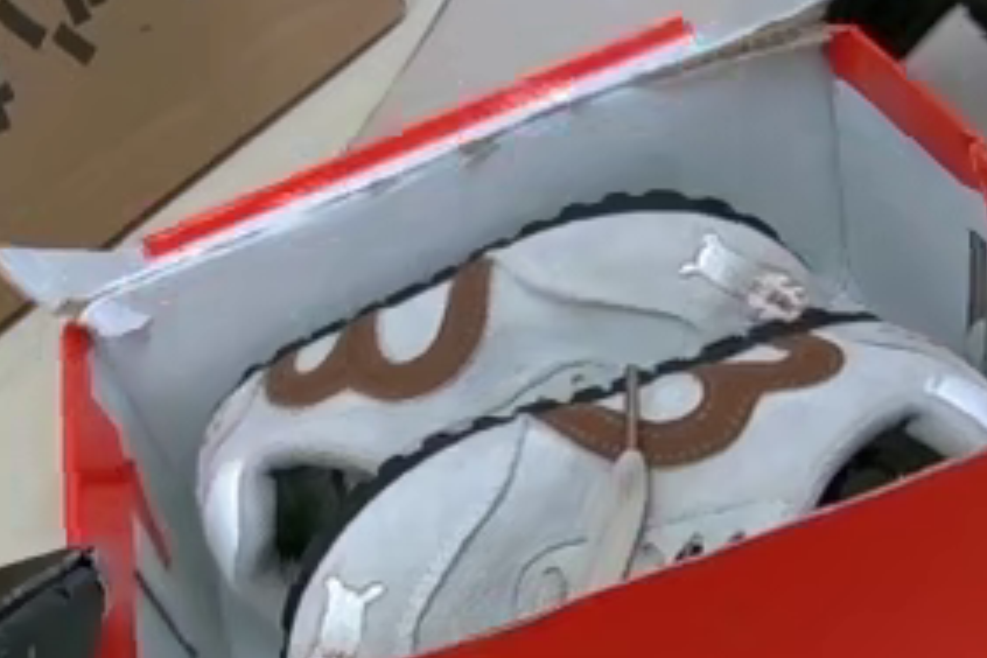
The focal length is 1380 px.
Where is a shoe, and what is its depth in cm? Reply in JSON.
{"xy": [533, 509], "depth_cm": 26.2}
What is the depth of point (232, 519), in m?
0.31
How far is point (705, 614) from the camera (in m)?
0.22
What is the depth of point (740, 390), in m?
0.26
